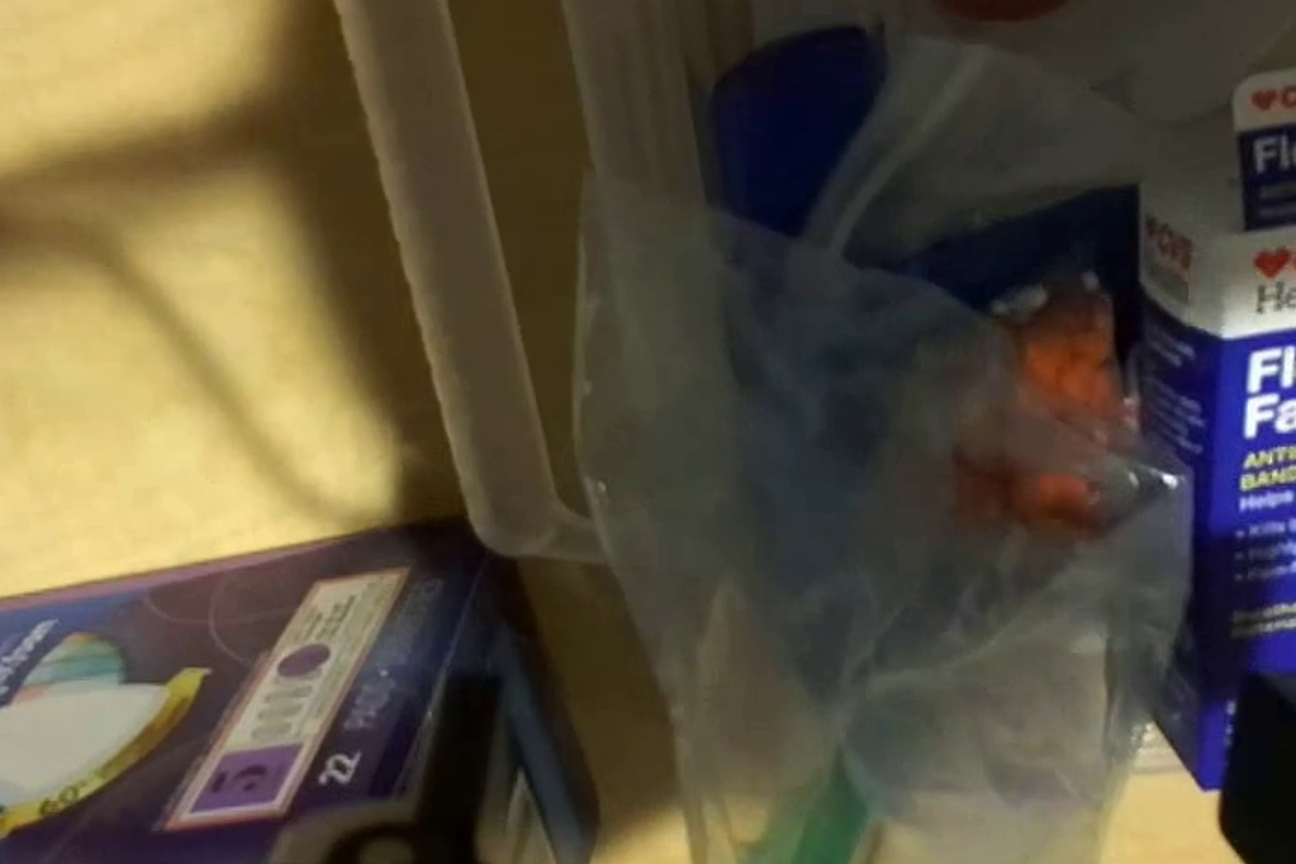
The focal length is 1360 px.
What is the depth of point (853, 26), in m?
0.255
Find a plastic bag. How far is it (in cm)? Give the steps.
Pixel: (887, 501)
Endpoints: (631, 604), (1180, 604)
Size in the image = 1180 - 631 = 549 px
Physical size: about 9.8 cm
Depth = focal length * physical size / size in the image = 1360 * 9.8 / 549 = 24.3 cm
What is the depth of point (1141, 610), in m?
0.242
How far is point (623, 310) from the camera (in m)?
0.242
